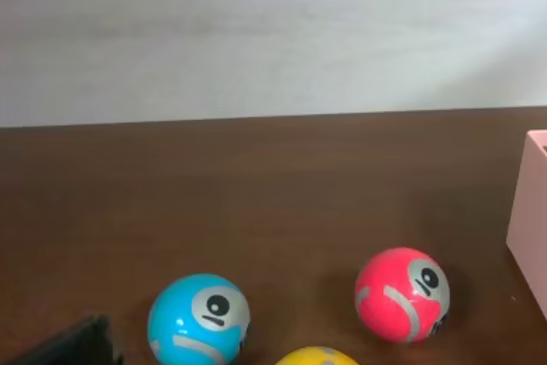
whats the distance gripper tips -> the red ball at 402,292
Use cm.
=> roughly 18.0 cm
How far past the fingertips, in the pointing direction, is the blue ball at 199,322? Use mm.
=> roughly 118 mm
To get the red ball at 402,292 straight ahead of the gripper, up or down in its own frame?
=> down
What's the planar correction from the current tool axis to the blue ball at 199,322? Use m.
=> 0.076 m left; 0.111 m down
